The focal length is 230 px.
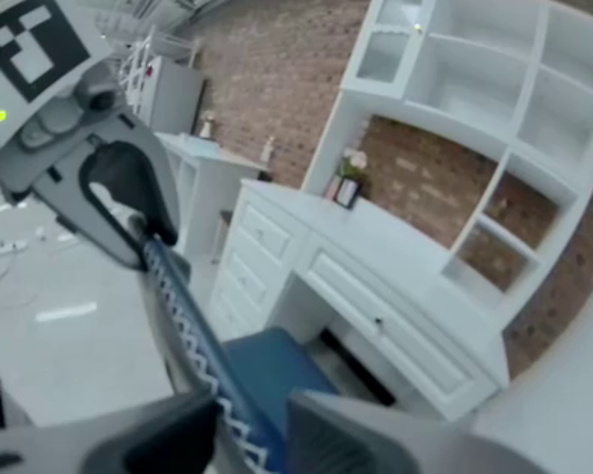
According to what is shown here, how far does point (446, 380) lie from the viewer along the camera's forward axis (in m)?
0.409

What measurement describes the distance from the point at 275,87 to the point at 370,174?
42.80 inches

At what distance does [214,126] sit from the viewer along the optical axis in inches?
86.84

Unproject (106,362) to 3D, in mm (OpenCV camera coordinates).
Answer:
(-736, 477, 597)

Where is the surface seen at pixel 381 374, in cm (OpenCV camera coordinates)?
(49.2, 72.0, 107.9)

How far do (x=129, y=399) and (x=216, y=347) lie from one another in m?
0.859

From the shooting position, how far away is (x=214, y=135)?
7.299 ft

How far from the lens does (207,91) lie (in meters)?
2.323

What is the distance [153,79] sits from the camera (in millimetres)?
1955

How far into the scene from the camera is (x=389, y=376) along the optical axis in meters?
1.052

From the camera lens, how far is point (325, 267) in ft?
2.093

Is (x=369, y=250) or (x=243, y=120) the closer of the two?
(x=369, y=250)

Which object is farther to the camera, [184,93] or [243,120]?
[184,93]

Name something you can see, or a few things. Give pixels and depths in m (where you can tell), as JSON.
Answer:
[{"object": "white desk", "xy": [370, 271], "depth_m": 0.553}, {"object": "brick wall", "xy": [275, 47]}]

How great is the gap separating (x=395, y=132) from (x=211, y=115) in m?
1.793

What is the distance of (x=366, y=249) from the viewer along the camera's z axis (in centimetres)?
65.4

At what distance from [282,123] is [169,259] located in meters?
1.730

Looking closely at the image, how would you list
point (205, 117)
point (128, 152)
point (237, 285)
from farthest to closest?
point (205, 117)
point (237, 285)
point (128, 152)
